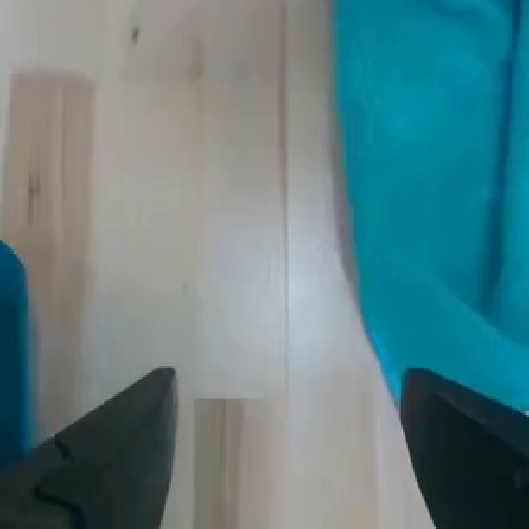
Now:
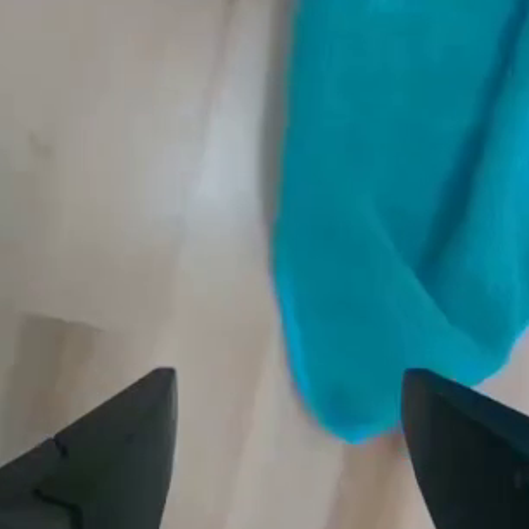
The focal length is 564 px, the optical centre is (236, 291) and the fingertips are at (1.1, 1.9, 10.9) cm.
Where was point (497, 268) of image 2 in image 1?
out of view
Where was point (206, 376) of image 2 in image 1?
[331, 423]
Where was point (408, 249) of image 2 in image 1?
[467, 299]
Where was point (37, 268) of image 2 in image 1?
[196, 365]
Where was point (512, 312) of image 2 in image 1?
out of view
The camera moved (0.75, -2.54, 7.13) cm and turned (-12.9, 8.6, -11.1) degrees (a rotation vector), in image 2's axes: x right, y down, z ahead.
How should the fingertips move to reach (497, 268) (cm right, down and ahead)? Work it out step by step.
In image 1: out of view, so can't triangulate
Estimated depth ≈ 23.3 cm
Right of the camera = (x - centre x) × depth / focal length = (497 - 236) × 23.3 / 564 = 10.8 cm
Down from the camera = (y - centre y) × depth / focal length = (268 - 291) × 23.3 / 564 = -1.0 cm
Offset = (right, down, depth) - fingertips = (10.8, -1.0, 23.3) - (1.1, 1.9, 10.9) = (9.7, -2.9, 12.4) cm
Between the fingers? no
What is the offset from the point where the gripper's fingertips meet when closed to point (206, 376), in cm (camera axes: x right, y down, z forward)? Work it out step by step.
In image 1: (331, 423)
Lens distortion: small
With the camera's turn undone = (331, 423) rotated by (12.9, -8.6, 11.1) degrees = (230, 301)
Shift in y = 301 - 376 = -75 px
Pixels from centre = 301 - 291 = 10 px
Depth = (focal length × move down - pixels from centre × move ahead) / shift = (564 × (-2.54) - 10 × 7.13) / (-75) = (-1432.56 - 71.3) / (-75) = -1503.86 / (-75) = 20.1 cm
Right of the camera = (x - centre x) × depth / focal length = (206 - 236) × 20.1 / 564 = -1.1 cm
Down from the camera = (y - centre y) × depth / focal length = (376 - 291) × 20.1 / 564 = 3.0 cm
Offset = (right, down, depth) - fingertips = (-1.1, 3.0, 20.1) - (1.1, 1.9, 10.9) = (-2.2, 1.1, 9.2) cm
Between the fingers? no
